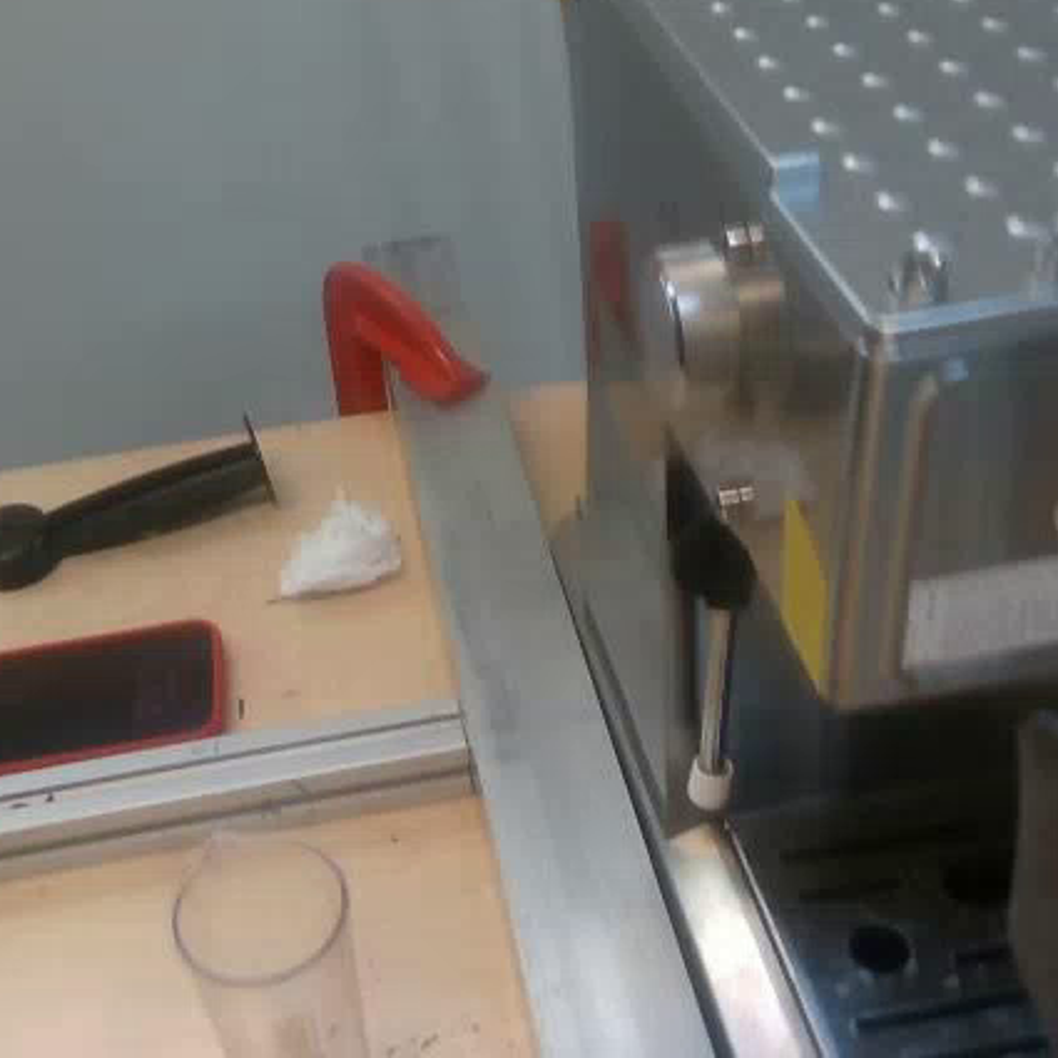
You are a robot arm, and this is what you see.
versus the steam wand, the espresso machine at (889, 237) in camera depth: closer
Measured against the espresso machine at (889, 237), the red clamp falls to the left in the image.
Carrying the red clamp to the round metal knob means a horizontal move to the right in the frame.
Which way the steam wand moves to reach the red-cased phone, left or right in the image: left.
